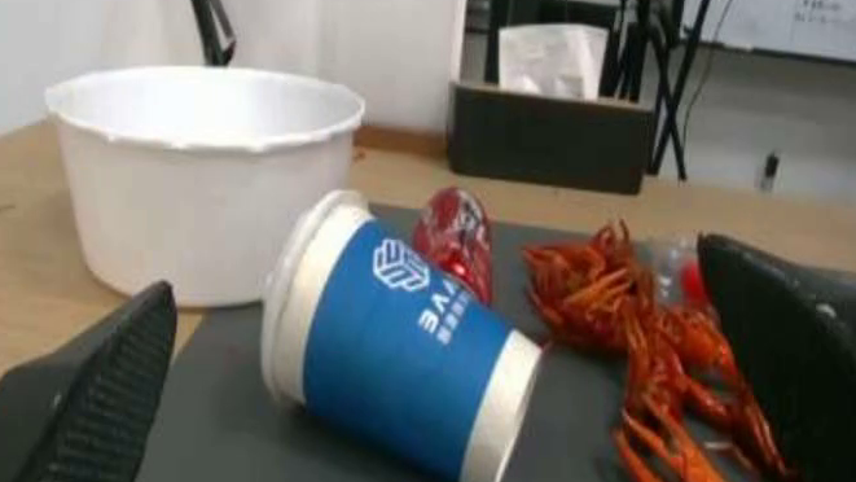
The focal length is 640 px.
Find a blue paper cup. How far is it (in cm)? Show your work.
Pixel: (374, 340)
Edges: (274, 273), (527, 400)
Size in pixels = sqrt((527 - 274)**2 + (400 - 273)**2) = 283 px
Actual size ~ 12.0 cm
Distance from the camera = focal length * actual size / size in pixels = 640 * 12.0 / 283 = 27.1 cm
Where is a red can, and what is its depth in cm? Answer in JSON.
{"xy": [452, 236], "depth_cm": 37.2}
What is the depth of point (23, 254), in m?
0.461
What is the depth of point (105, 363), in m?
0.090
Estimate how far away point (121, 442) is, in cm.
9.5
